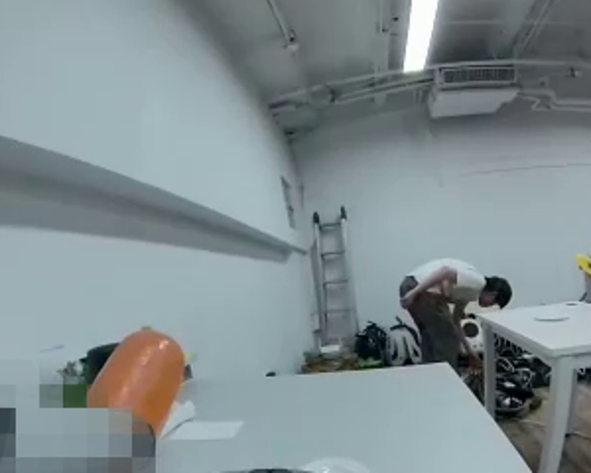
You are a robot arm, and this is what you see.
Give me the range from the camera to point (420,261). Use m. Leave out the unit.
3.41
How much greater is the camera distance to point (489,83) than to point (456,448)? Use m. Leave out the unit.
2.60
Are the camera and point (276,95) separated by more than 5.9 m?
no
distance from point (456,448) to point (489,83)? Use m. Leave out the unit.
3.77
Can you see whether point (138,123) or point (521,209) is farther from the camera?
point (521,209)
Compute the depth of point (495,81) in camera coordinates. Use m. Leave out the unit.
2.91
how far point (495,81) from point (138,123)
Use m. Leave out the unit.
3.52
